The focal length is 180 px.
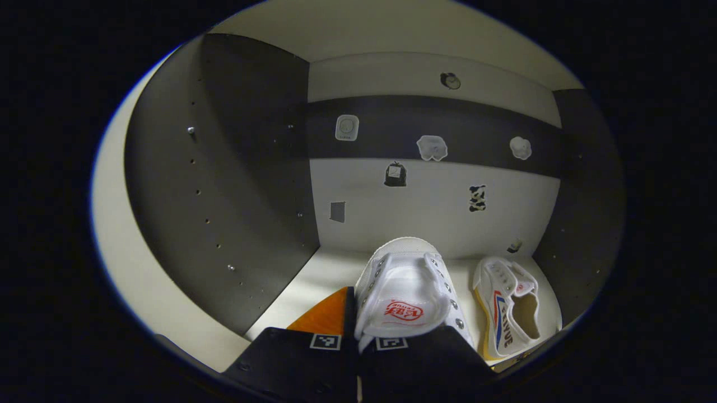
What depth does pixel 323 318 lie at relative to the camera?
81mm

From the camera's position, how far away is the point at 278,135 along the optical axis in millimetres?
200

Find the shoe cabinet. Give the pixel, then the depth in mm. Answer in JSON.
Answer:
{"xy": [223, 184], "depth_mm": 132}

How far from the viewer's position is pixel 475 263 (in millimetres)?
264

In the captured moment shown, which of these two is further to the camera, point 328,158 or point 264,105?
point 328,158

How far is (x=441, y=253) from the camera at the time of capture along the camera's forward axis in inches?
11.31

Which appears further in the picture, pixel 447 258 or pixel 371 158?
pixel 447 258

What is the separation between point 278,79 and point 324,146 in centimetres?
14.0

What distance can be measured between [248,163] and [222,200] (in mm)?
55

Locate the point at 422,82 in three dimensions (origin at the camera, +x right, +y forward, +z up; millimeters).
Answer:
(89, 181, 190)

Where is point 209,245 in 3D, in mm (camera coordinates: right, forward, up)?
(-134, 115, -43)

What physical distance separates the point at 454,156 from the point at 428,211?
4.03 inches

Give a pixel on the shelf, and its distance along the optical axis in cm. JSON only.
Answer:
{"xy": [319, 280], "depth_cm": 25.7}

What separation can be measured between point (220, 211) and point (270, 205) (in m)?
0.078

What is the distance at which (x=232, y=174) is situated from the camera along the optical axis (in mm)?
141

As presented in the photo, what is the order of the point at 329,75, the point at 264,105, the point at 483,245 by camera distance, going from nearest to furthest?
the point at 264,105, the point at 329,75, the point at 483,245

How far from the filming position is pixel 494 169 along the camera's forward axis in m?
0.204

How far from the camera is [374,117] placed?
0.222m

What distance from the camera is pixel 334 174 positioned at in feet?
0.907

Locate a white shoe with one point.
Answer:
(403, 290)
